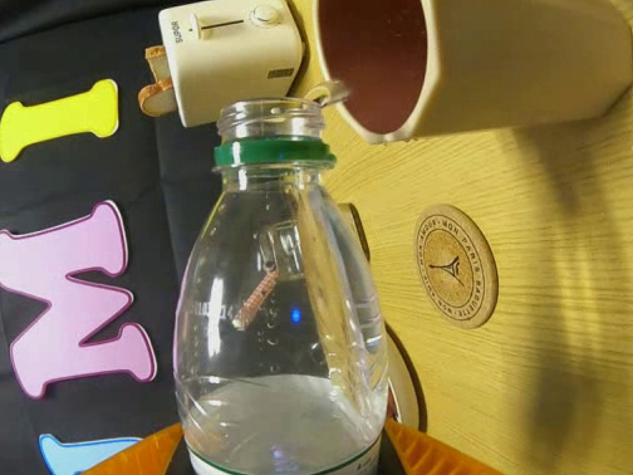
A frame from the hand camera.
Input: How far away does the round cork coaster @ (455, 265) sit from the point where this was shot?
Output: 28.1 centimetres.
Input: Work out how far the beige cup @ (481, 47) is from the round cork coaster @ (455, 265).
Output: 20.9 centimetres.
Input: Based on this photo, what's the distance between pixel (431, 103) and pixel (298, 342)?
Output: 8.2 centimetres.
